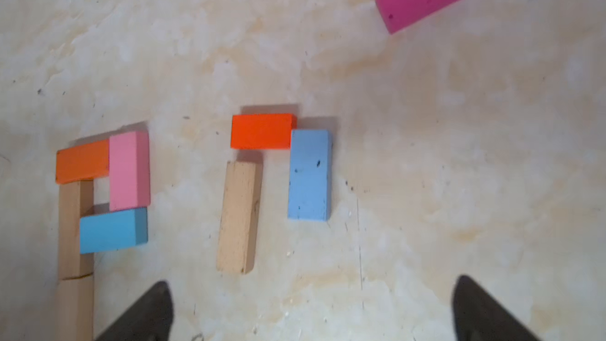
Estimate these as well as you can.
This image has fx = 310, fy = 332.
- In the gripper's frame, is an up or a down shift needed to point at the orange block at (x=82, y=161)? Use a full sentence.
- To aim directly at the orange block at (x=82, y=161), the end effector must shift, in its own frame, down.
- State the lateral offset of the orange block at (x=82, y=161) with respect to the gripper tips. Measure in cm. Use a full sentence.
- The left/right displacement of the orange block at (x=82, y=161) relative to the tool tip is 20.1 cm left.
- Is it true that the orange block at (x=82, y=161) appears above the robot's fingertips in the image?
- Yes.
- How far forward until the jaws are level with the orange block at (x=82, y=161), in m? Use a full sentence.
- Counting only the direction the gripper points, the orange block at (x=82, y=161) is ahead of the jaw tips by 0.168 m.
